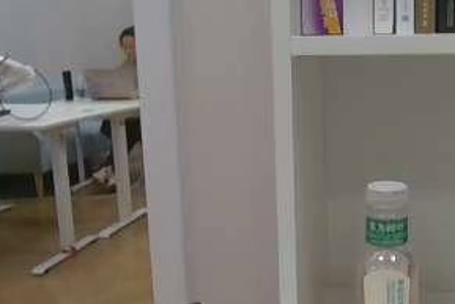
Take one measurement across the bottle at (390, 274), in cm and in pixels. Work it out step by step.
Actual span ≈ 5.4 cm
Edge pixels: (359, 274), (416, 274)
Apparent span = 416 - 359 = 57 px
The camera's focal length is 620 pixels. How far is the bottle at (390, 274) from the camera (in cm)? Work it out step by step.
Distance = focal length * actual span / apparent span = 620 * 5.4 / 57 = 58.7 cm
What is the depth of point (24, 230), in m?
3.629
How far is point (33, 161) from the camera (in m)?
4.309
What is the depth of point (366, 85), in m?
0.818
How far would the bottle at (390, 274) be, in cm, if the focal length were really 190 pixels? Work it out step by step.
Distance = focal length * actual span / apparent span = 190 * 5.4 / 57 = 18.0 cm
